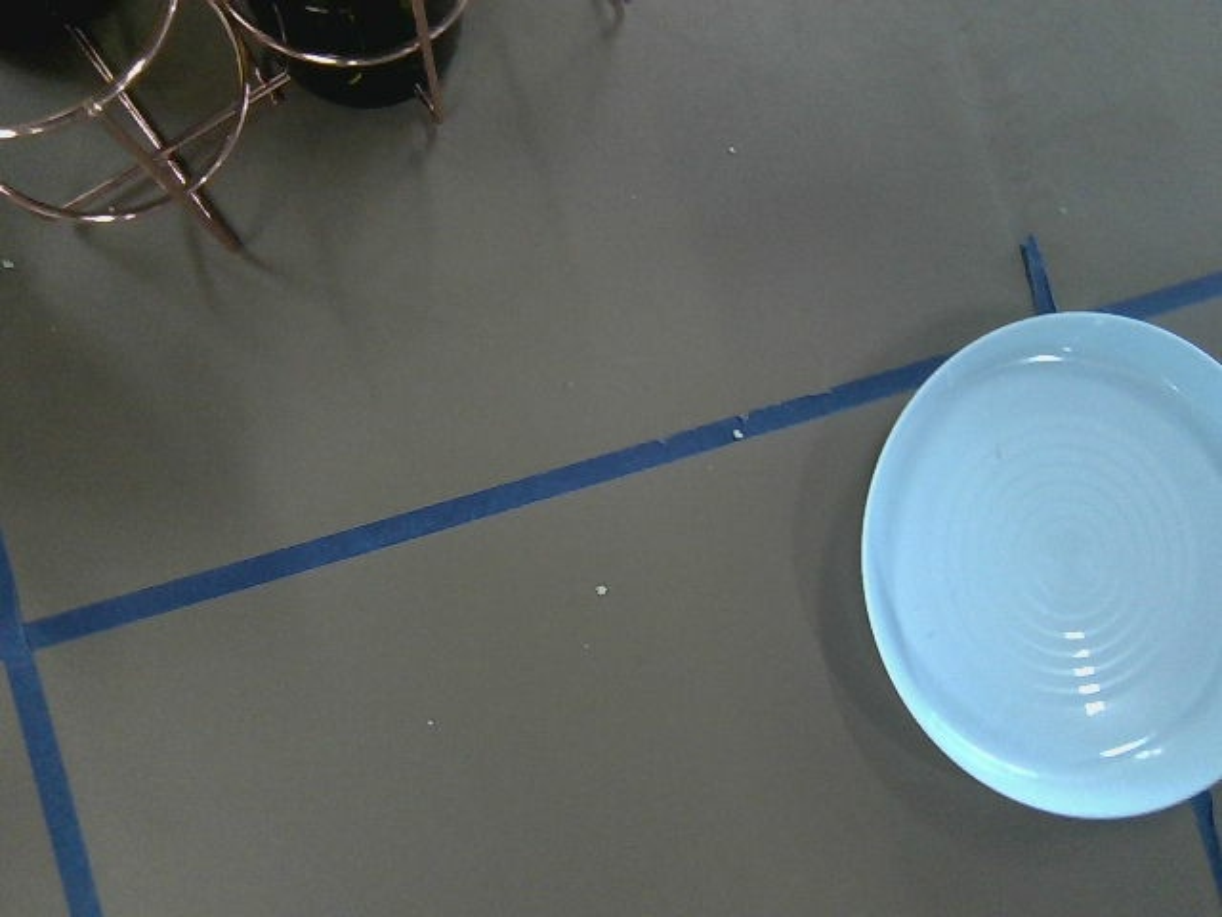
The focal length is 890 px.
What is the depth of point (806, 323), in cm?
34.3
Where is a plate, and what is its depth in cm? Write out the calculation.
Pixel: (1041, 539)
Edges: (1042, 316), (1042, 809)
Span in pixels = 809 − 316 = 493 px
Actual span ≈ 18.4 cm
Distance from the camera = focal length × actual span / span in pixels = 890 × 18.4 / 493 = 33.2 cm
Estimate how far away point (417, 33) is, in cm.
27.0
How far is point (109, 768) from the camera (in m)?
0.301
